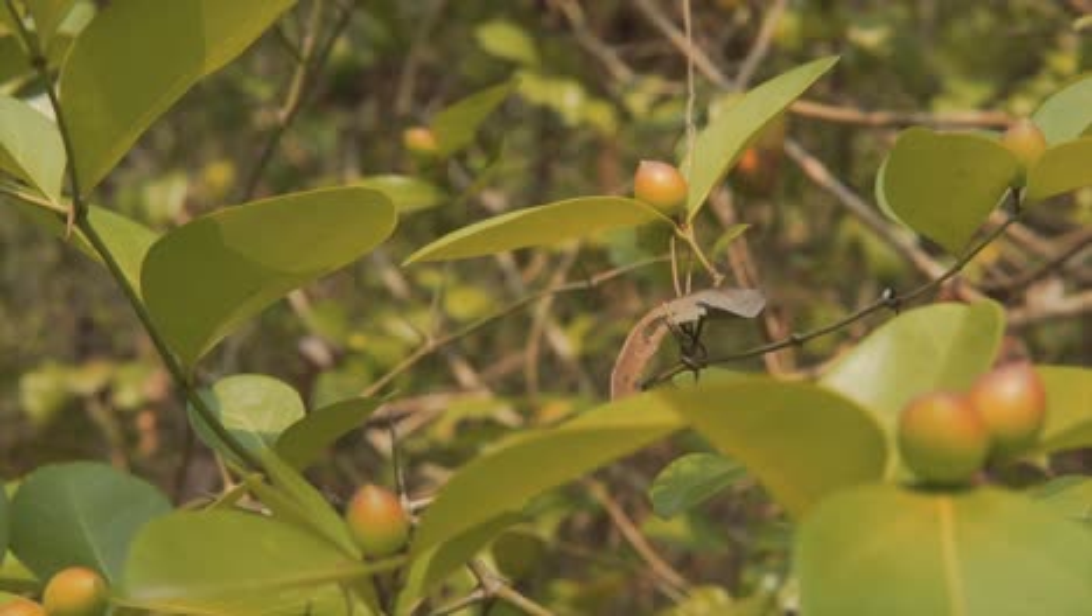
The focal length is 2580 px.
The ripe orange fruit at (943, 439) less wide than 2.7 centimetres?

yes

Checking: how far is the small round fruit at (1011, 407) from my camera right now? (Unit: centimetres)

39.1 centimetres

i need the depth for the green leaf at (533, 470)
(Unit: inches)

15.6 inches

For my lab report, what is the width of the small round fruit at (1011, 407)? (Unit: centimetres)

1.3 centimetres

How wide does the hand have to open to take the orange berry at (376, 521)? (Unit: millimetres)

12 millimetres

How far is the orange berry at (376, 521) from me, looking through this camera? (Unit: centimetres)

43.5 centimetres

